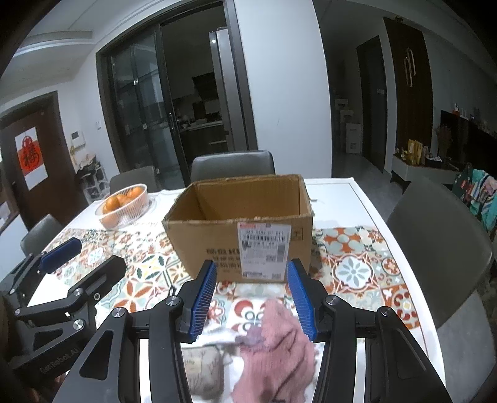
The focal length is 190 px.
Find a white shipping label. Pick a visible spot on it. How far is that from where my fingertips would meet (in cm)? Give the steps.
Where the fingertips would meet: pixel (252, 266), depth ~ 12.9 cm
White shipping label: pixel (263, 242), depth ~ 27.6 cm
Ahead = object depth - fingertip depth = 27.6 - 12.9 = 14.7 cm
Right of the fingertips ~ 1.6 cm
Down from the fingertips ~ 0.6 cm
Total distance = sqrt(ahead**2 + right**2 + down**2) = sqrt(14.7**2 + 1.6**2 + 0.6**2) = 14.8 cm
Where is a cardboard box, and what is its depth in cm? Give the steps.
Pixel: (249, 196)
Edges: (236, 177), (239, 281)
Size in the image = sqrt((239 - 236)**2 + (281 - 177)**2) = 104 px
True size ~ 20.4 cm
Depth = focal length * true size / size in the image = 190 * 20.4 / 104 = 37.3 cm
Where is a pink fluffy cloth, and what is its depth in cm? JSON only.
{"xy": [276, 352], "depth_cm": 20.3}
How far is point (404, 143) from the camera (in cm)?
174.6
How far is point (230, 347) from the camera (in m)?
0.239
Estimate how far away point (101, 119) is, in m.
1.417
